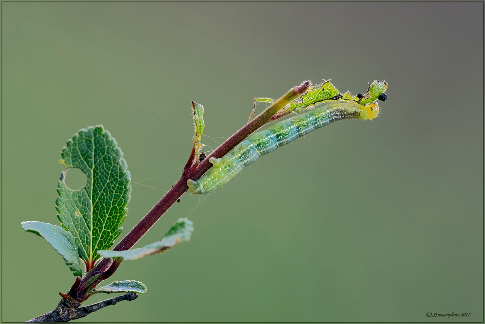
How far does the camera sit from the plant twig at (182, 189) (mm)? 59 millimeters
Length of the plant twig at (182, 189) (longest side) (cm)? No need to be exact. 4 centimeters
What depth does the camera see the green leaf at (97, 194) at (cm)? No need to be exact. 6 centimeters
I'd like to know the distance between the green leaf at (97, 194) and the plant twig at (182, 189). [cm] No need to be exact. 1 centimeter
